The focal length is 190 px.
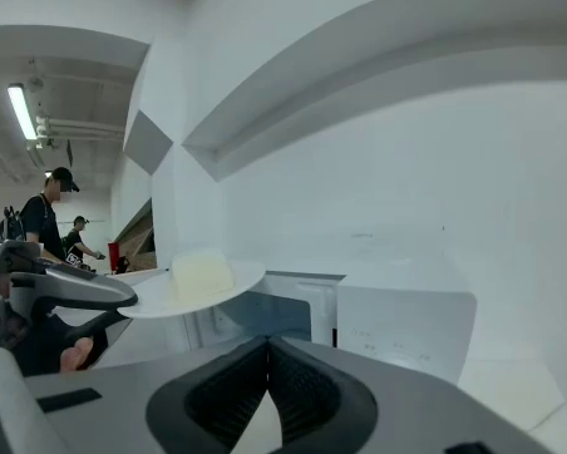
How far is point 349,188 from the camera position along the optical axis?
1.460 ft

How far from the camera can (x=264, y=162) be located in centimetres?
62.1

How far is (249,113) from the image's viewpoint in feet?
1.939

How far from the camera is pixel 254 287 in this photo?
0.240 metres

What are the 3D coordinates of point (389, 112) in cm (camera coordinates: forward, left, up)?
(37.2, -24.2, 26.4)

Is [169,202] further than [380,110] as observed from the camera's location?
Yes

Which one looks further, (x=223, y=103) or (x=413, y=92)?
(x=223, y=103)

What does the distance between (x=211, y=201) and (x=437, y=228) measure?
0.779 meters

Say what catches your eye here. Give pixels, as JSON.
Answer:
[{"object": "food", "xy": [203, 272]}]

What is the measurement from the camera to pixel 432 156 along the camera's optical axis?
32.6cm

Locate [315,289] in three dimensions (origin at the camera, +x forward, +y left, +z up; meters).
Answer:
(0.183, -0.033, -0.062)

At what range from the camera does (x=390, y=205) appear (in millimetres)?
386

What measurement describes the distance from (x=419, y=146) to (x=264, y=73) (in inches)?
16.34

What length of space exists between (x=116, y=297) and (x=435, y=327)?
0.229m

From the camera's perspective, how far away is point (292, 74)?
1.447 feet

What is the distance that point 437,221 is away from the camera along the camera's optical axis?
32.6 cm

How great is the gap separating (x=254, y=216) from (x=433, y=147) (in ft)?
1.793

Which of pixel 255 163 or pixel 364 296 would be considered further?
pixel 255 163
